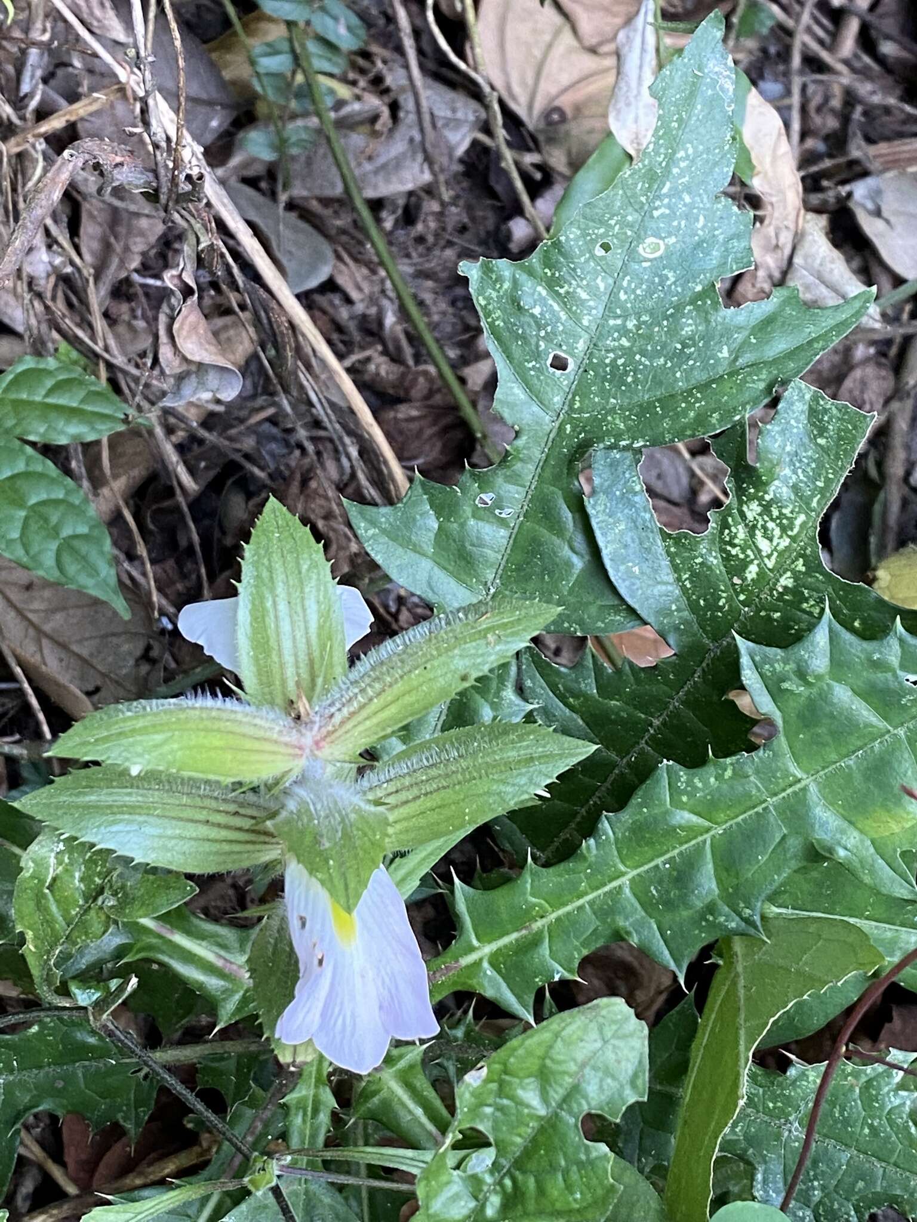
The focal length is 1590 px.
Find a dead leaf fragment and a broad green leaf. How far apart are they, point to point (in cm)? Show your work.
Dead leaf fragment: pixel (191, 341), depth ≈ 35.2 cm
Broad green leaf: pixel (608, 361), depth ≈ 34.2 cm
Gap in the image plane ≈ 9.2 cm
Depth gap = 35.2 - 34.2 = 1.0 cm
Distance = sqrt(gap in the image plane^2 + depth gap^2) = sqrt(9.2^2 + 1.0^2) = 9.3 cm
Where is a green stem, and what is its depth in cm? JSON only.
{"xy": [385, 249], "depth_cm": 42.4}
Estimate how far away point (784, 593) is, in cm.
34.2
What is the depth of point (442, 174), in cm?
44.6
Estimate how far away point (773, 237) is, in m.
0.45
